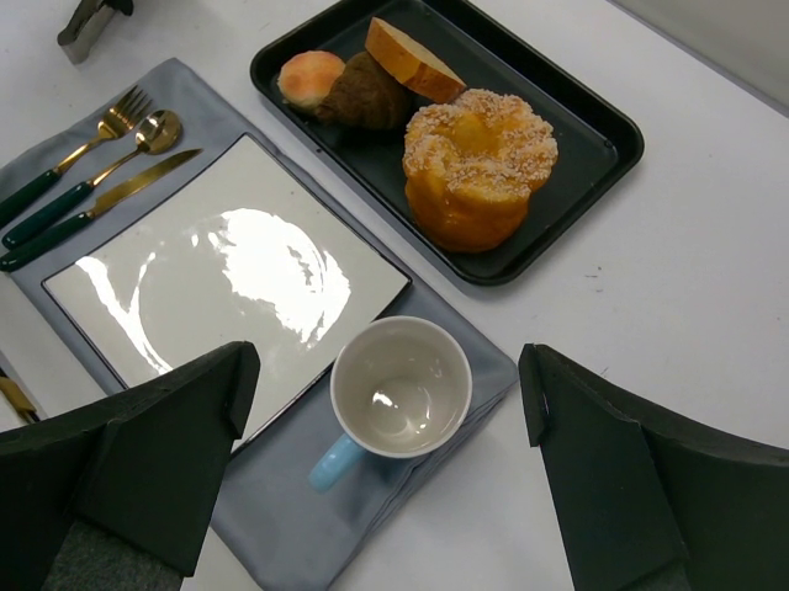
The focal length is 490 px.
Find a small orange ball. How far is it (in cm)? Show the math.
Pixel: (310, 76)
Opposite edges: (290, 103), (324, 51)
Apparent size = sqrt((324 - 290)^2 + (103 - 51)^2) = 62 px
True size: about 6.2 cm
Depth = focal length * true size / apparent size = 490 * 6.2 / 62 = 49.0 cm
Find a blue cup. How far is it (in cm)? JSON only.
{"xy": [401, 388], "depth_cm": 36.9}
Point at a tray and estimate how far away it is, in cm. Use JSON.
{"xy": [592, 111], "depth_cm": 47.9}
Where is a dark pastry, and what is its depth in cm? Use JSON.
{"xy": [364, 97], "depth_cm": 43.1}
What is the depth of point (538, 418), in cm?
13.5
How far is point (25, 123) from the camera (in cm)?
46.6
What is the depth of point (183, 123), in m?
0.47
